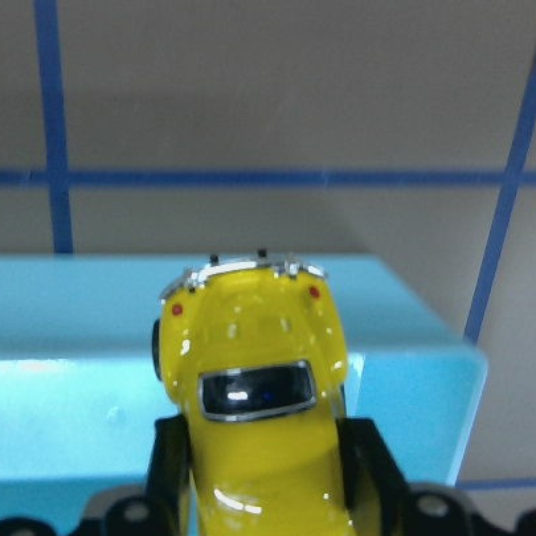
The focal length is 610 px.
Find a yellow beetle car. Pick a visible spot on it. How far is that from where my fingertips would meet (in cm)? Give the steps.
Where the fingertips would meet: pixel (266, 458), depth ≈ 16.0 cm
Yellow beetle car: pixel (248, 338), depth ≈ 14.6 cm
Ahead = object depth − fingertip depth = 14.6 − 16.0 = -1.4 cm
Right of the fingertips ≈ -0.5 cm
Down from the fingertips ≈ -3.4 cm
Total distance = √(ahead² + right² + down²) = √((-1.4)² + (-0.5)² + (-3.4)²) = 3.7 cm
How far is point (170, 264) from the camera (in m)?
0.324
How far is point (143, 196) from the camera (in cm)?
31.7
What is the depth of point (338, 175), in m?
0.322
